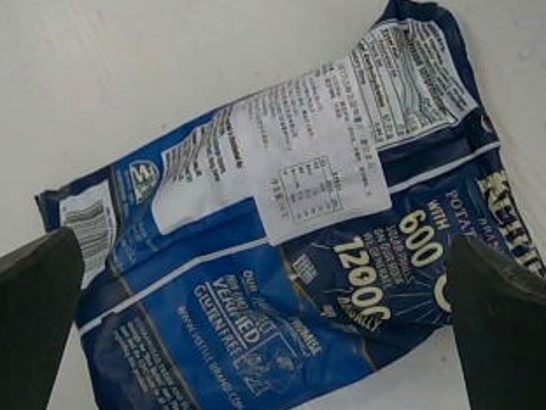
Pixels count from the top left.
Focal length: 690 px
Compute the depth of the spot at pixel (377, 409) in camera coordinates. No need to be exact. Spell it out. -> eleven inches
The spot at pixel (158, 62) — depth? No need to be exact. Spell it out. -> thirteen inches
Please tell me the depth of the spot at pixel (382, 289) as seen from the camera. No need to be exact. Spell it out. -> ten inches
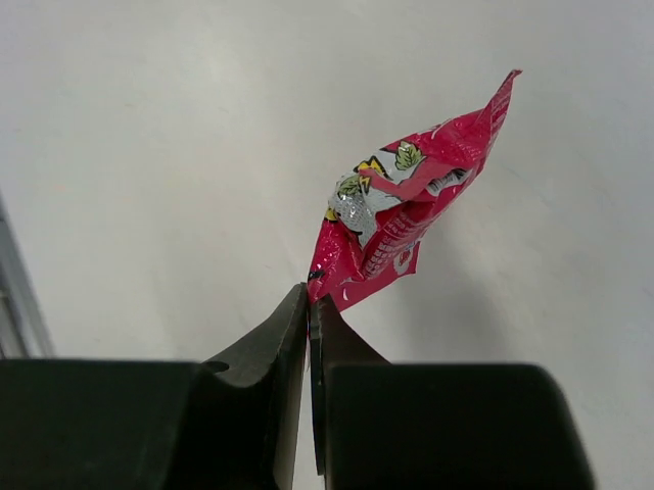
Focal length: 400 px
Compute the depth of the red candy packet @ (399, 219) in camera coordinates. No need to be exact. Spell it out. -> five inches
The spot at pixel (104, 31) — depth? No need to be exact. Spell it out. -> eleven inches
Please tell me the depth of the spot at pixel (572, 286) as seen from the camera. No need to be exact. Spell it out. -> eight inches
